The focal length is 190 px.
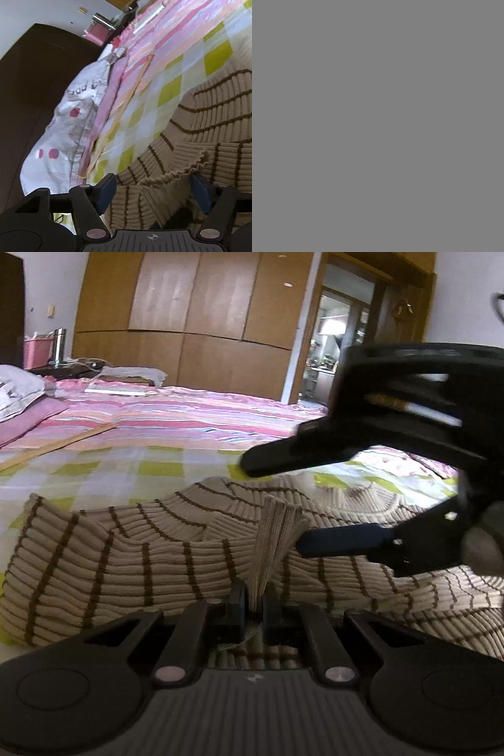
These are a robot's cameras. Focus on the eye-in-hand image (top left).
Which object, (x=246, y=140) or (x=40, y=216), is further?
(x=246, y=140)

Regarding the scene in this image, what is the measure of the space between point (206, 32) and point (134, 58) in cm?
40.8

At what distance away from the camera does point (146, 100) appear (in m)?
0.43

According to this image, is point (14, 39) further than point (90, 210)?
Yes

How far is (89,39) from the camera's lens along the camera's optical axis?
1358 mm

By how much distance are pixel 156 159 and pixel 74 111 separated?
456 mm

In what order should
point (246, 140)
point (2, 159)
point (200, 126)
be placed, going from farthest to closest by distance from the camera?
point (2, 159) → point (200, 126) → point (246, 140)

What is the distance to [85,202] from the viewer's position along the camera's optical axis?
0.257ft

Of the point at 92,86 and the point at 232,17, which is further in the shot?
the point at 92,86

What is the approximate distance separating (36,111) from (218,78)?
0.97m

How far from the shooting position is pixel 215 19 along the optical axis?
0.33m

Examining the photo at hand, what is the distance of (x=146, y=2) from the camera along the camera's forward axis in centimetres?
112.1

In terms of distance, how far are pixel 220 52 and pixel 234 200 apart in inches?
10.56

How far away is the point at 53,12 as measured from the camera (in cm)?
144.3

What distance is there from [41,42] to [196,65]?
47.63 inches

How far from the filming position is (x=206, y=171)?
17.0cm

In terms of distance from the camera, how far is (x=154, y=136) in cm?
32.0

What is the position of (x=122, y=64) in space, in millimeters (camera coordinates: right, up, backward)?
(-19, 250, -766)

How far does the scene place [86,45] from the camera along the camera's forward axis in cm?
133.0

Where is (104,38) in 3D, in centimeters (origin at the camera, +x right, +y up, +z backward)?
(-18.0, 67.7, -140.1)

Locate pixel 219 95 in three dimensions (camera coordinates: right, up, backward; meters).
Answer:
(0.113, 0.038, -0.214)

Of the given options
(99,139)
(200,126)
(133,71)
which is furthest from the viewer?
(133,71)

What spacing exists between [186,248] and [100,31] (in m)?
1.56
